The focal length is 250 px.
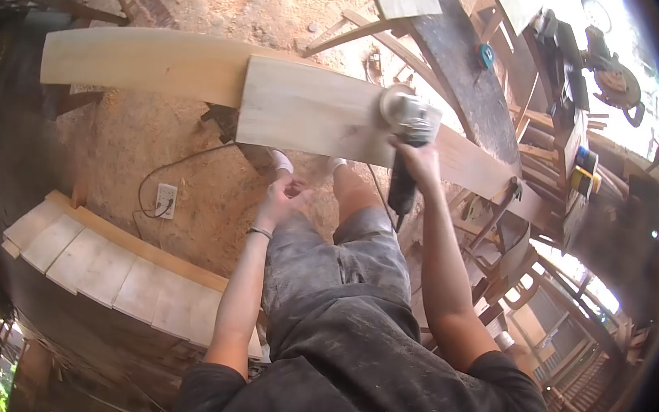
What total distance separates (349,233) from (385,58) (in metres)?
0.958

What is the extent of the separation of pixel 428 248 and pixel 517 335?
4442mm

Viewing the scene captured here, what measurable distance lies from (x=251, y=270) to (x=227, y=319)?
0.357 ft

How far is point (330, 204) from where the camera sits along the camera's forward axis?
143.2 centimetres

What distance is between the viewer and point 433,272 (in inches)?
15.98

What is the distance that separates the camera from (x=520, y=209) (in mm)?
860

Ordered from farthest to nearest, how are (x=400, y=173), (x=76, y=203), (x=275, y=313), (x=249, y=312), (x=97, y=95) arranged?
(x=76, y=203), (x=97, y=95), (x=400, y=173), (x=275, y=313), (x=249, y=312)

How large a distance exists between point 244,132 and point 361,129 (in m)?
0.238

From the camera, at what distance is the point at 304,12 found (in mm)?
898

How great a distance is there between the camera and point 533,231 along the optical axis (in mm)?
1862

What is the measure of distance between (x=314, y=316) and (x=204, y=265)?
1215 mm

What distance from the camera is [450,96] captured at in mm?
609

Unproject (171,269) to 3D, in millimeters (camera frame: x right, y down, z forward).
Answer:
(-829, 341, 1104)

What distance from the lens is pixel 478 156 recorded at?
0.691 metres

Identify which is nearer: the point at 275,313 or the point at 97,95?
the point at 275,313

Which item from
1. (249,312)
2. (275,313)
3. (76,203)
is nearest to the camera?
(249,312)

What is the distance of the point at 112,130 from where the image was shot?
84.5 cm

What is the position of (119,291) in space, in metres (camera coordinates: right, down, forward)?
(-0.854, 0.361, 0.718)

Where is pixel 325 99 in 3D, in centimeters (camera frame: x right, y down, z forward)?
(-0.3, -20.8, 45.9)

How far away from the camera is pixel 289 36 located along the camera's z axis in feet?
3.072

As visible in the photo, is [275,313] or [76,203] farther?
[76,203]

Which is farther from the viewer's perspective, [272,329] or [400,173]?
[400,173]

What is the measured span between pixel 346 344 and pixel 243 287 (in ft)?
0.764
